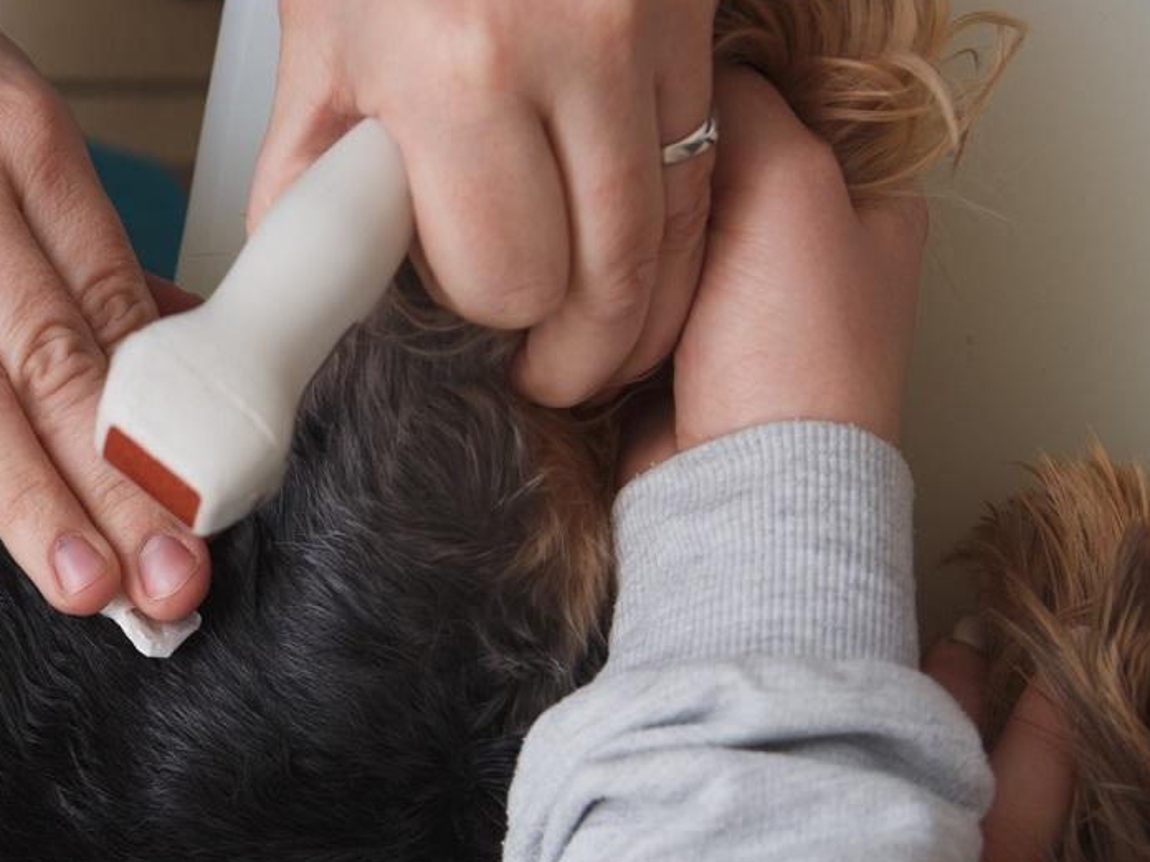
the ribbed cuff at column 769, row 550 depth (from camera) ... 24.5 inches
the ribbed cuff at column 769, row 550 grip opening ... 2.7 inches
